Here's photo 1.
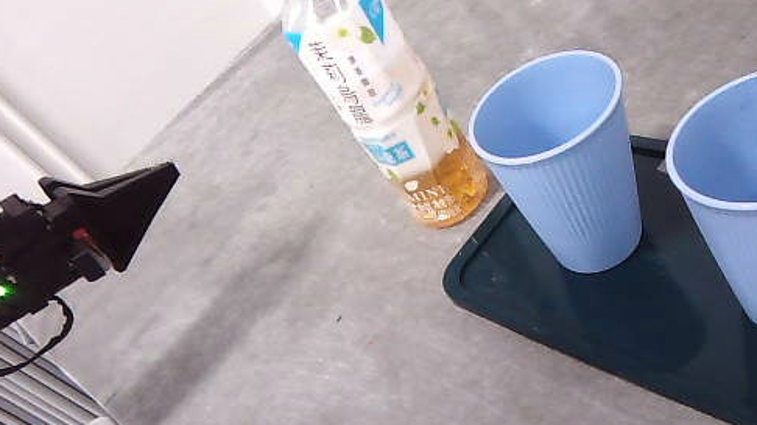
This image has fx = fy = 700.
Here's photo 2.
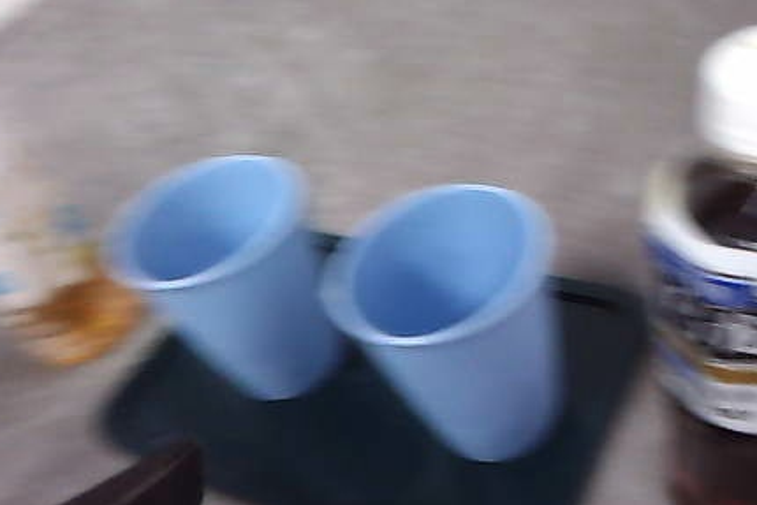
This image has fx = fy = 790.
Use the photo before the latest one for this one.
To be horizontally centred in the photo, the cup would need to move left.
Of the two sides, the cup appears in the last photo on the left.
